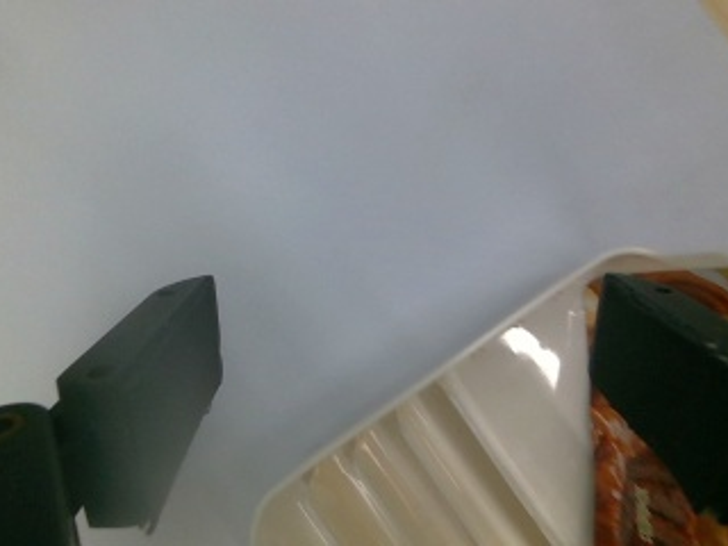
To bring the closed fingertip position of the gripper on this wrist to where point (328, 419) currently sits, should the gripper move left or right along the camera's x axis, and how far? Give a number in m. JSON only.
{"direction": "left", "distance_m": 0.028}

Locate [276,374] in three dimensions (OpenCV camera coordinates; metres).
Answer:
(-0.048, 0.056, 0.273)

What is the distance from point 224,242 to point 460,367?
14.7 centimetres

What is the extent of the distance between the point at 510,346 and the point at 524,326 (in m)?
0.013

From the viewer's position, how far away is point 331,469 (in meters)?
0.261

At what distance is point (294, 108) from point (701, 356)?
0.815ft

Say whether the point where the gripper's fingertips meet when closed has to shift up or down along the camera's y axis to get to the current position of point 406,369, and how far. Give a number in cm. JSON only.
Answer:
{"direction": "down", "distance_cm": 4.6}

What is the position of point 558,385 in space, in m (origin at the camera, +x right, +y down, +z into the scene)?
(0.104, 0.060, 0.264)

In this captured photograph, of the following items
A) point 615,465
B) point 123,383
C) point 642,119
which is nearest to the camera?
point 123,383

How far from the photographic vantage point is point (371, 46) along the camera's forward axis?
278 millimetres

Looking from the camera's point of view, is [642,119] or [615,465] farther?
[642,119]

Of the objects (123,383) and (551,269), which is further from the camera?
(551,269)

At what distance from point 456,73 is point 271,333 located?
0.583 ft

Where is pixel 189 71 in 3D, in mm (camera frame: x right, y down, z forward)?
(-99, -115, 280)

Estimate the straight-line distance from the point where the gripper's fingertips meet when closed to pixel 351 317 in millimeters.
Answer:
163

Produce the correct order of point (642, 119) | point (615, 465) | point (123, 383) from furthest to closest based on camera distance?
point (642, 119)
point (615, 465)
point (123, 383)

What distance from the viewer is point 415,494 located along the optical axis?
261 mm

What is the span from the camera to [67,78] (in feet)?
0.924

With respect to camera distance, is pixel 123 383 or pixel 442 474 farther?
pixel 442 474

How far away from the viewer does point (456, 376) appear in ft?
0.872

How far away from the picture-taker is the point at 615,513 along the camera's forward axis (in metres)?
0.248

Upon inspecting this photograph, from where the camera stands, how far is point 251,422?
27.3 centimetres

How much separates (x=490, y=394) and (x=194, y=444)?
0.165 meters

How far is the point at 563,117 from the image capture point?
27.5cm

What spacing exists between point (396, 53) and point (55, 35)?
19.7 cm

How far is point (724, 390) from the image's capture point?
66mm

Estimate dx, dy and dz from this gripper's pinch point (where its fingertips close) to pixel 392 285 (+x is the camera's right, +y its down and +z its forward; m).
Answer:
(0.007, 0.000, 0.161)
